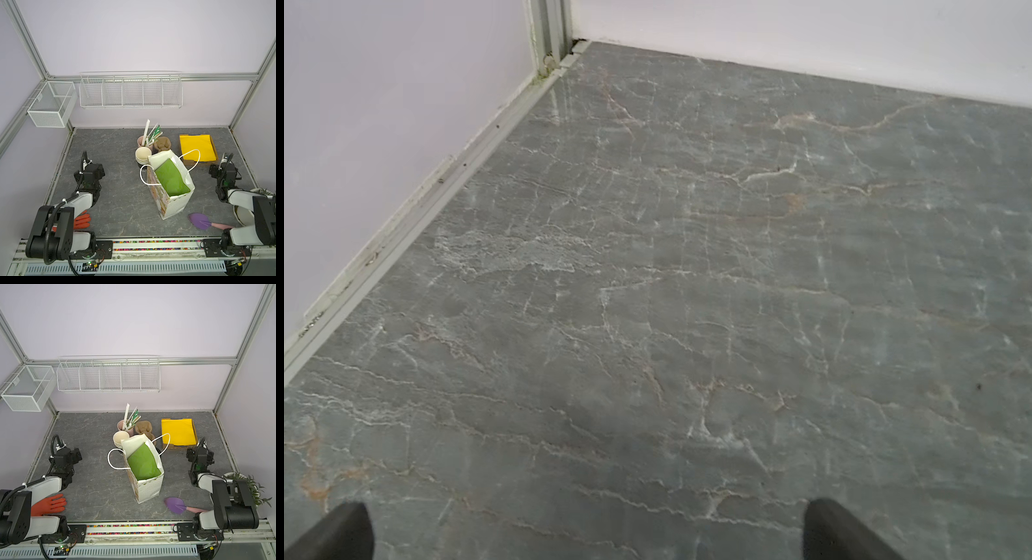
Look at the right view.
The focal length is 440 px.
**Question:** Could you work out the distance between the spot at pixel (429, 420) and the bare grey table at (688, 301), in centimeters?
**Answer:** 14.8

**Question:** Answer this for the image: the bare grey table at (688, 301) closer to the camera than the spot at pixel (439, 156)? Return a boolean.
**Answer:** true

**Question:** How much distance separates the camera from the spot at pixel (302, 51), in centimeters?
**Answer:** 23.0

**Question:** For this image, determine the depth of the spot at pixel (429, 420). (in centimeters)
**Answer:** 19.9

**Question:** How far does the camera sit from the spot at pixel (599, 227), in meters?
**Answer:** 0.283

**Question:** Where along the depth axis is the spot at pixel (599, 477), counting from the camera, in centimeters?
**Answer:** 19.2

